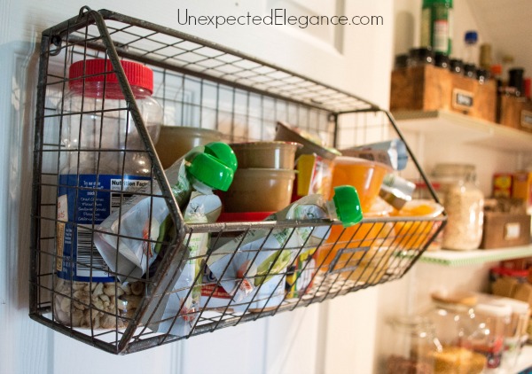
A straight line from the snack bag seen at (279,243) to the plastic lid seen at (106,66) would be 23 cm long.
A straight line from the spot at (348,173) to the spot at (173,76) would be 24 cm long.
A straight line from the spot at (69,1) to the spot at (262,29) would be 28 cm long.
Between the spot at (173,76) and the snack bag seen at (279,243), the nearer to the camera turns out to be the snack bag seen at (279,243).
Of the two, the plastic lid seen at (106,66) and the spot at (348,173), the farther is the spot at (348,173).
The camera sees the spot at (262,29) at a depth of 91 cm.
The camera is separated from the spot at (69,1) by 71 cm.
